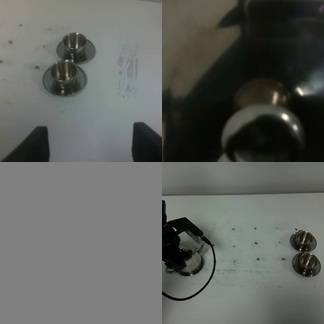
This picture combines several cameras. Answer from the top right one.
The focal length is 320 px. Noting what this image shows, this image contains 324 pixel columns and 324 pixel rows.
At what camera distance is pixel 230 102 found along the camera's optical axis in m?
0.082

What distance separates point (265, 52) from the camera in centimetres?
8.0

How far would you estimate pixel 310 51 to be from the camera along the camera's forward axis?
8.1 centimetres

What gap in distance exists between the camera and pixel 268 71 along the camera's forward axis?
81 millimetres

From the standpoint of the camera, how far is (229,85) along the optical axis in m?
0.082

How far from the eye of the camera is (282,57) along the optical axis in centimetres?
8.0

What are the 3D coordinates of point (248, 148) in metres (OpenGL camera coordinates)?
(0.001, -0.015, -0.072)

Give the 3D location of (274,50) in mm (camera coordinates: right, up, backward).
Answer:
(8, 8, -80)

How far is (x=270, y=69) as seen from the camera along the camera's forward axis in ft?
0.264

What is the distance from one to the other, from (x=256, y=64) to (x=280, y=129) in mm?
18

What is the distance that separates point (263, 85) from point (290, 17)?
18 mm

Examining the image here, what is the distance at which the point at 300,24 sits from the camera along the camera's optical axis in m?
0.081

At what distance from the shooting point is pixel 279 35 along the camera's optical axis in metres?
0.080

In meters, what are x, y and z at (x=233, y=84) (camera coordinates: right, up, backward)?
(-0.002, -0.001, -0.081)

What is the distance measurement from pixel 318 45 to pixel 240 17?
0.067 feet

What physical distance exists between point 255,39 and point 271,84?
0.012 metres

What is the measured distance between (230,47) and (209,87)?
11 millimetres

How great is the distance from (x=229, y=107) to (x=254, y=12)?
0.080ft
